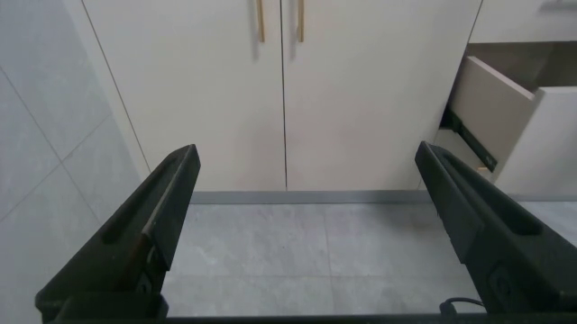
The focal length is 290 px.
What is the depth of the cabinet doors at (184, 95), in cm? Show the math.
True span ≈ 40.1 cm
Opposite edges: (121, 95), (282, 95)
Apparent span = 282 − 121 = 161 px
Distance from the camera = focal length × true span ÷ apparent span = 290 × 40.1 ÷ 161 = 72.2 cm
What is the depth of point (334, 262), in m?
0.874
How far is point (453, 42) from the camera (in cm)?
64.6
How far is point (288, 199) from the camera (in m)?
1.038
